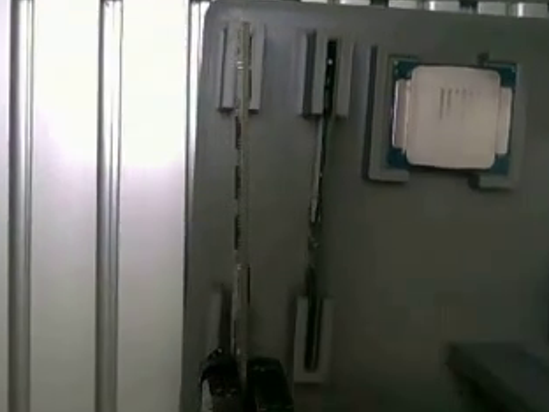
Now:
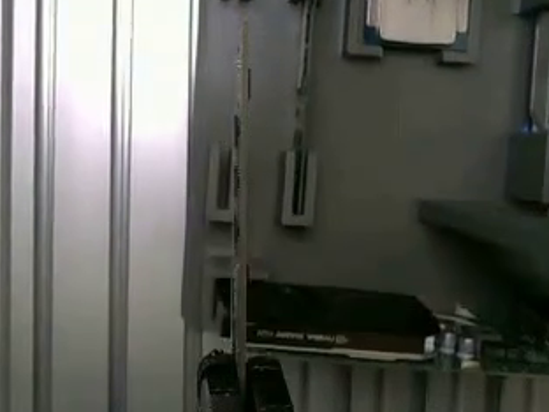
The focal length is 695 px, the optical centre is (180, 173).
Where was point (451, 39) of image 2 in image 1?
[489, 163]
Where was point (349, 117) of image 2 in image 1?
[370, 248]
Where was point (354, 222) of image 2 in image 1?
[376, 369]
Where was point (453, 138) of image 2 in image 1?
[490, 271]
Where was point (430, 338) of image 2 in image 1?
out of view
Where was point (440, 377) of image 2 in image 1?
out of view
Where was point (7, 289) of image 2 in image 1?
out of view
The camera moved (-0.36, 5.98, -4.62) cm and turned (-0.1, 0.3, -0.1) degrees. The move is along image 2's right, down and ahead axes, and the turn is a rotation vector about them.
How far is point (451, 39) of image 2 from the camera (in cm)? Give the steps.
Same point in image 1: (489, 163)
Lens distortion: small
Without the rotation = (489, 163) rotated by (0.1, -0.3, 0.1) degrees = (485, 162)
Disparity in y = 162 − 39 = 123 px
Pixels from centre = 162 − 173 = -11 px
Depth = (focal length × move down − pixels from centre × move ahead) ÷ disparity = (695 × 5.98 − (-11) × (-4.62)) ÷ 123 = (4156.1 − 50.82) ÷ 123 = 4105.28 ÷ 123 = 33.4 cm
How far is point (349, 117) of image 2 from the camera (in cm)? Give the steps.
Same point in image 1: (370, 248)
Lens distortion: small
Without the rotation = (370, 248) rotated by (0.1, -0.3, 0.1) degrees = (366, 247)
Disparity in y = 247 − 117 = 130 px
Pixels from centre = 247 − 173 = 74 px
Depth = (focal length × move down − pixels from centre × move ahead) ÷ disparity = (695 × 5.98 − 74 × (-4.62)) ÷ 130 = (4156.1 − (-341.88)) ÷ 130 = 4497.98 ÷ 130 = 34.6 cm
